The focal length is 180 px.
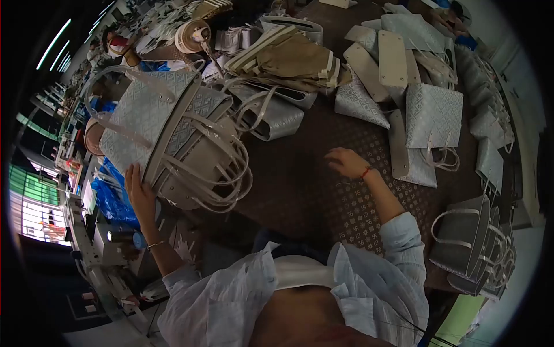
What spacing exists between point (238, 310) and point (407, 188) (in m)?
0.814

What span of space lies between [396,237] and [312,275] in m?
0.208

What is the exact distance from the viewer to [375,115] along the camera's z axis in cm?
64.5

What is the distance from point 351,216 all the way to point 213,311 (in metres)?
0.621

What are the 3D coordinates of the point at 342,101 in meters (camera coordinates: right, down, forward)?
(0.254, -0.298, 0.665)

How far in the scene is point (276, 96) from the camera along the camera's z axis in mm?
674

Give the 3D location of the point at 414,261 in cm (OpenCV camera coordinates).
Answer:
(26.3, 17.5, 24.4)

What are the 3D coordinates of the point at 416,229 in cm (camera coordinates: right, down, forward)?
(30.5, 12.8, 30.2)

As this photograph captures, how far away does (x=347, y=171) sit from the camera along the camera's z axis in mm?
429

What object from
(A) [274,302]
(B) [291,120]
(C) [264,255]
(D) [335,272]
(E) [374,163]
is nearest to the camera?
(A) [274,302]

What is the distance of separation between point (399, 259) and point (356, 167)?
0.249 meters

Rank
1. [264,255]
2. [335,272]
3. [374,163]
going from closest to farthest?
[335,272] < [264,255] < [374,163]

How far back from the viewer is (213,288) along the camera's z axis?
243 mm

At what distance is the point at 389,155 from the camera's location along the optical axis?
0.707 m

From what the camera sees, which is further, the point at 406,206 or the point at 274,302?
the point at 406,206

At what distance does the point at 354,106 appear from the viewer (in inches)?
25.91

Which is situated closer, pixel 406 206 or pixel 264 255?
pixel 264 255

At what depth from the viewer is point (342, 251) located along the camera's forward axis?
311mm

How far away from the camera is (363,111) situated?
25.80 inches

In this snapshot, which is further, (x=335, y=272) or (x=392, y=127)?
(x=392, y=127)

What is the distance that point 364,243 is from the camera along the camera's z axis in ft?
2.091

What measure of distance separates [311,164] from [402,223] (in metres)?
0.472

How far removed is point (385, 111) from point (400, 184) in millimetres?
342
